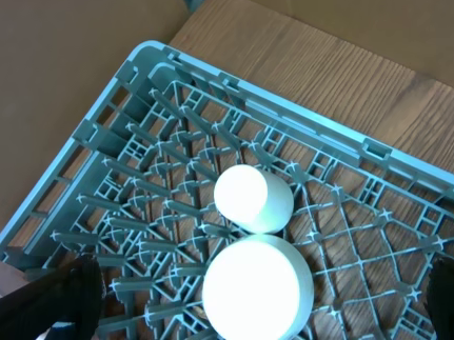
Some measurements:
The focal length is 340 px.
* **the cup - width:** 63 mm
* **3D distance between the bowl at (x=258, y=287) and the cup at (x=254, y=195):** 91 mm
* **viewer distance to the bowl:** 336 mm
